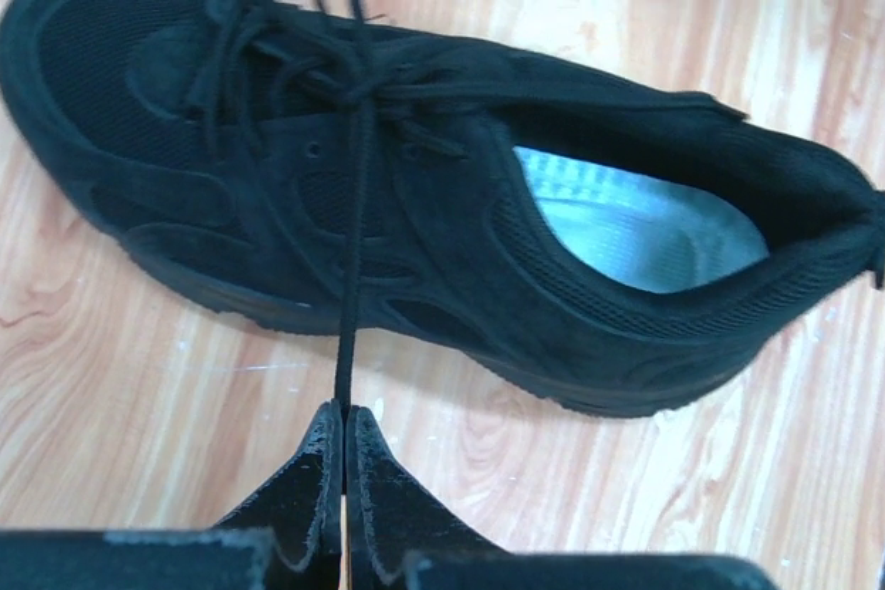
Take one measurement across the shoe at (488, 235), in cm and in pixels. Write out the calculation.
Real span ≈ 24.1 cm
Edges: (8, 107), (796, 318)
Span in pixels = √((796 - 8)² + (318 - 107)²) = 816 px
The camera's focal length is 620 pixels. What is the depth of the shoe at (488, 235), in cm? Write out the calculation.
Distance from the camera = focal length × real span / span in pixels = 620 × 24.1 / 816 = 18.3 cm
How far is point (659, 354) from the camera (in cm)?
16.5
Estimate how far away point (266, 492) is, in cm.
9.3
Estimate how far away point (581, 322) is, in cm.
16.2
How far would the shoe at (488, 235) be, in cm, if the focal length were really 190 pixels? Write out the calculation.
Distance from the camera = focal length × real span / span in pixels = 190 × 24.1 / 816 = 5.6 cm
